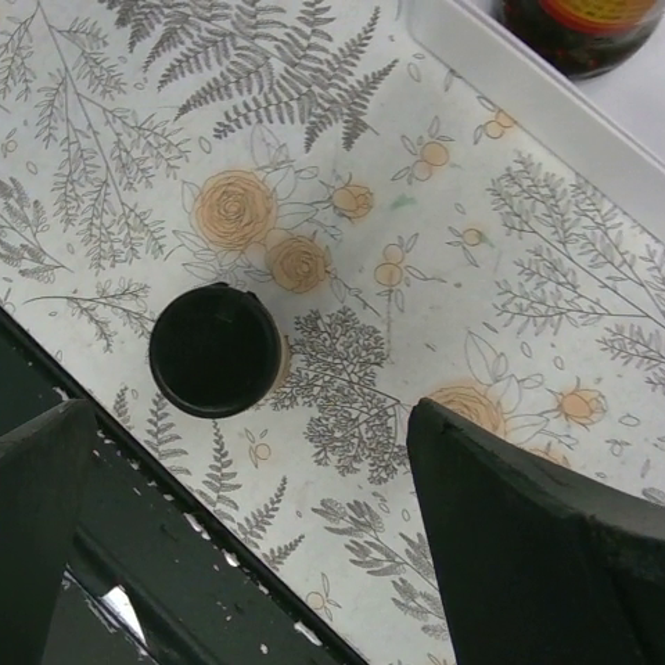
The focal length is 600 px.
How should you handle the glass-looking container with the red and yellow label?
Grip it gently but firmly around its sides and keep it upright.
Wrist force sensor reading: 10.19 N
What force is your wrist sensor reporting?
My wrist force sensor is reporting 10.19 N.
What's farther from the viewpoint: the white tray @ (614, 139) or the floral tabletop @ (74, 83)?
The floral tabletop.
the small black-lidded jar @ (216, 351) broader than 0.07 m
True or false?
False.
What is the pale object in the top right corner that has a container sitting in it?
A white tray
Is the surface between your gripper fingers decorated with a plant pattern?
Yes, it is printed with flowers, ferns and leafy sprigs.
